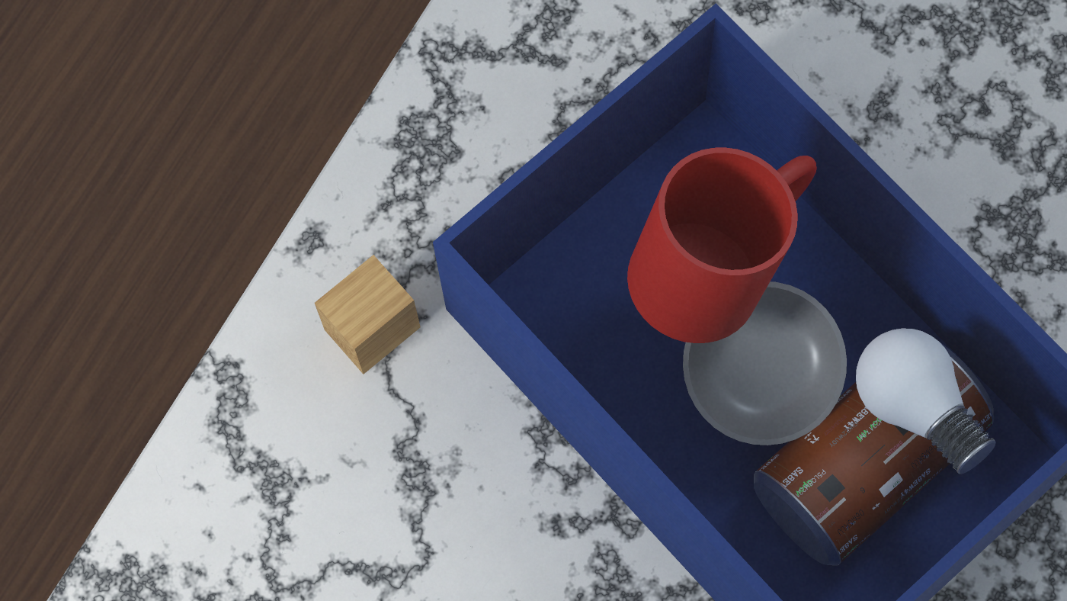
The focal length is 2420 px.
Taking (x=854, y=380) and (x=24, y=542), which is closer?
(x=854, y=380)

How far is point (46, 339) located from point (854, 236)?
0.95 metres

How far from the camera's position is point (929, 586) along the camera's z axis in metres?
1.20

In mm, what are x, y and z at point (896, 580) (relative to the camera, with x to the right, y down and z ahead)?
(197, 152, 1313)

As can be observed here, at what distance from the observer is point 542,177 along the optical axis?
1283mm

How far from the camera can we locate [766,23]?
141.5 cm

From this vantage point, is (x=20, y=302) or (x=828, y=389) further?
(x=20, y=302)

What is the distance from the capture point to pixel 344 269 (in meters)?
1.38

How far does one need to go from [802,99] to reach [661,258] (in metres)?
0.13

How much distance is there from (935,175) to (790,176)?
183 mm

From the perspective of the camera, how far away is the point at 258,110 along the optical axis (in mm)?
2142

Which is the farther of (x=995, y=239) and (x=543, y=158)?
(x=995, y=239)

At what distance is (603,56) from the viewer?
1.41 m

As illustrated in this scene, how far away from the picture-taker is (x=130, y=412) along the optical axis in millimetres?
2063

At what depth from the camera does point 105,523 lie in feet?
4.38

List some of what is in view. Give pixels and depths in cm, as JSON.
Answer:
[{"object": "mug", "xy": [720, 231], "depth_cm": 129.4}, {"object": "bowl", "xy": [770, 370], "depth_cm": 130.5}]

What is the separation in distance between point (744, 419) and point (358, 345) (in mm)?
212

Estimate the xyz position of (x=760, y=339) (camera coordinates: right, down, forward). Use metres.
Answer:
(0.122, 0.021, 1.306)
